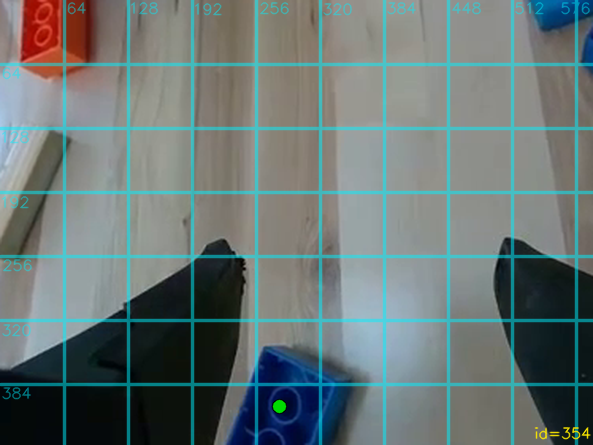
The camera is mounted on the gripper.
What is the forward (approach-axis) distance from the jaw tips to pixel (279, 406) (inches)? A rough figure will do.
2
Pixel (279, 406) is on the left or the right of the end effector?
left
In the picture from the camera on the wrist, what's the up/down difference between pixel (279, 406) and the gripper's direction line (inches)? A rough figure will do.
3 down
